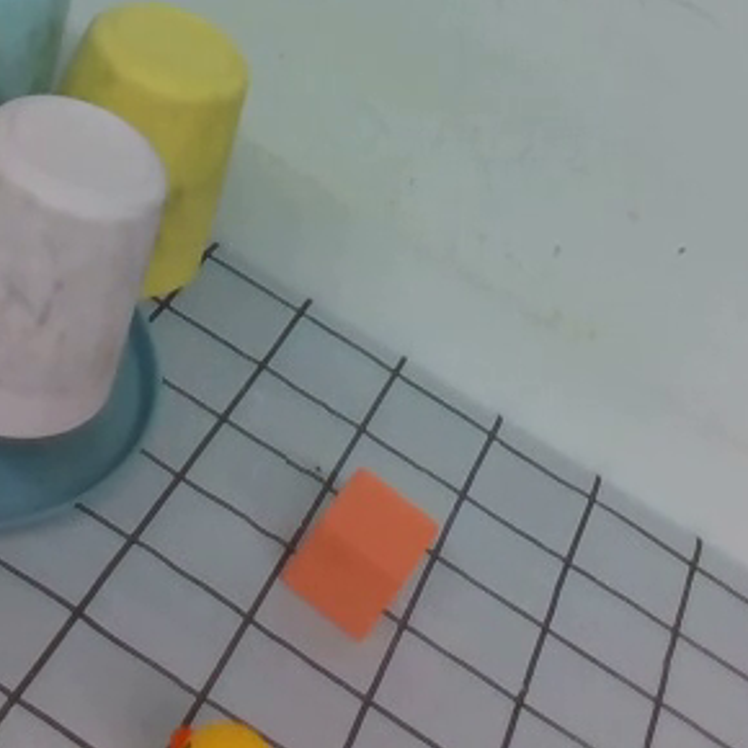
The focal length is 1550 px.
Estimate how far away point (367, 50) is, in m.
0.54
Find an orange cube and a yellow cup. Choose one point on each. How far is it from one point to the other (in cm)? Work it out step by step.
Orange cube: pixel (367, 542), depth ~ 46.7 cm
Yellow cup: pixel (150, 60), depth ~ 45.0 cm
Gap in the image plane ~ 15.7 cm
Depth gap = 46.7 - 45.0 = 1.7 cm
Distance = sqrt(gap in the image plane**2 + depth gap**2) = sqrt(15.7**2 + 1.7**2) = 15.8 cm
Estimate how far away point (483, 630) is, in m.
0.50
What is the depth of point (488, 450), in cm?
56.8
